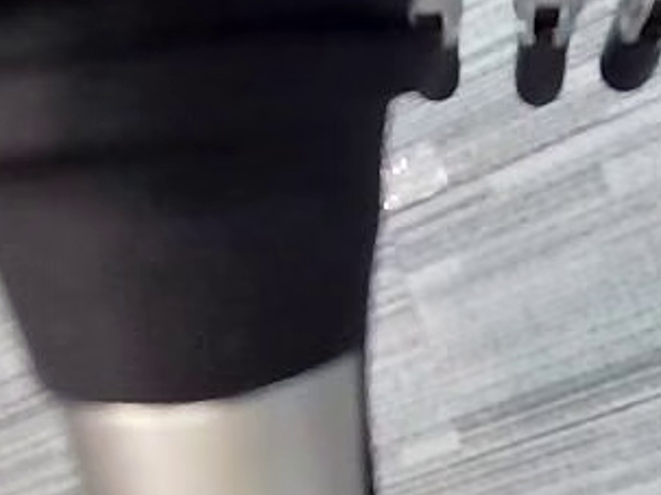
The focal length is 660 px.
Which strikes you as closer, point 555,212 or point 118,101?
point 118,101

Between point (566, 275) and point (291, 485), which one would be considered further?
point (566, 275)

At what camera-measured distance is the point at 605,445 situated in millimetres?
519

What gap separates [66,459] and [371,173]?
822mm

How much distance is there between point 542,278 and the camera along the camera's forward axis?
0.56m

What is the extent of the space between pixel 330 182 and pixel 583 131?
1.854 feet

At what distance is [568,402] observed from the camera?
539 millimetres

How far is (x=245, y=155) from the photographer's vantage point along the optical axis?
52 mm

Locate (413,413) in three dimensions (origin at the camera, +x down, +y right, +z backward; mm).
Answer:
(153, 77, -602)

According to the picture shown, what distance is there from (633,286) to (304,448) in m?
0.54

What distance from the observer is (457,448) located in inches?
22.78

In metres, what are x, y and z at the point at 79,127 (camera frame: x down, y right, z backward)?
(-0.008, -0.017, -0.048)

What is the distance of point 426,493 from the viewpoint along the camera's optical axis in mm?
585

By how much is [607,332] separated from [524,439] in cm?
11.7

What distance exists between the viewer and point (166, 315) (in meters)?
0.05

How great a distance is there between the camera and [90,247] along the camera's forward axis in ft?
0.17

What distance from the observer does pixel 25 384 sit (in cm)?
83.4

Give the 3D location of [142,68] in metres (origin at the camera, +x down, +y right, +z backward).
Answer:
(-0.012, -0.013, -0.048)

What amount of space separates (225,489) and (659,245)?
545mm

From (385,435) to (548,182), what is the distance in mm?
279

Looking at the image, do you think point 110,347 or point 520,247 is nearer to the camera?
point 110,347
